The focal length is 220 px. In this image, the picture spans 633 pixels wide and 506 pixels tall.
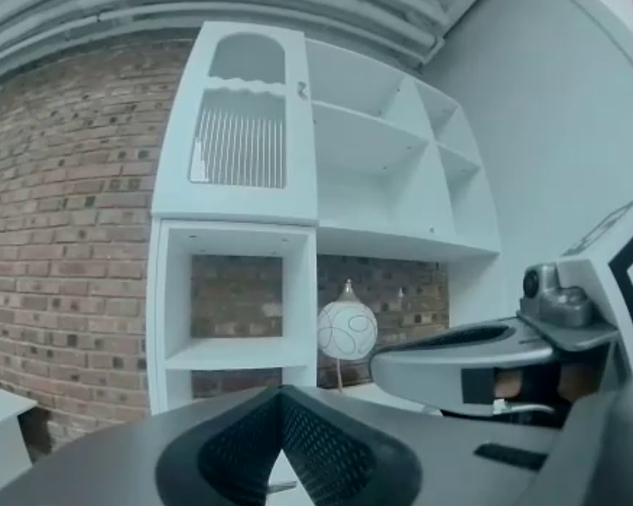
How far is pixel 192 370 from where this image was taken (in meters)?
0.526

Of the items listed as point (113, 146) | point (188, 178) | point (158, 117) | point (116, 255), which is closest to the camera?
point (188, 178)

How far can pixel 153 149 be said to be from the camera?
609 millimetres

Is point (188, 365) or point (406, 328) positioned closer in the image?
point (188, 365)

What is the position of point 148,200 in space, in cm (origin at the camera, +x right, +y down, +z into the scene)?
(-53.2, -18.7, 57.5)

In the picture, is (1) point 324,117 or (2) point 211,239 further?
(1) point 324,117

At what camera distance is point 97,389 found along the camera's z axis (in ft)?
1.275

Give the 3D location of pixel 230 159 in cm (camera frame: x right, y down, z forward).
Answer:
(-15.6, -18.0, 37.9)

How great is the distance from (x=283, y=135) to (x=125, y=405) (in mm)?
881

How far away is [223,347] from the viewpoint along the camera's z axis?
0.419 meters

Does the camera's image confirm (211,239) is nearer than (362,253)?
Yes

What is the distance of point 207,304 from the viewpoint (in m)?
0.584

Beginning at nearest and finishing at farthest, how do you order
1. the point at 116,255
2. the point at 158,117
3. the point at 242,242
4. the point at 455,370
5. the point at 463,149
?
the point at 455,370, the point at 242,242, the point at 116,255, the point at 158,117, the point at 463,149

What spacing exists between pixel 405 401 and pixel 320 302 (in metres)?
0.466

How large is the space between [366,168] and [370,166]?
0.055 feet

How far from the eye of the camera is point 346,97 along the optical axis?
2.573ft

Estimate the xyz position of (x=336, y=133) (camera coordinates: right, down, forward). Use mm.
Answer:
(63, -341, 603)

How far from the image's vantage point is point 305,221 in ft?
1.329

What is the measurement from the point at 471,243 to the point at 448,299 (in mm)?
351

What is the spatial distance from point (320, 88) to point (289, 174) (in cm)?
57.3

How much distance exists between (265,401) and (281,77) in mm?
626

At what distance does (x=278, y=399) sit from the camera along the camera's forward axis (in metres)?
0.091

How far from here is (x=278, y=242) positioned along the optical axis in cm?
45.6
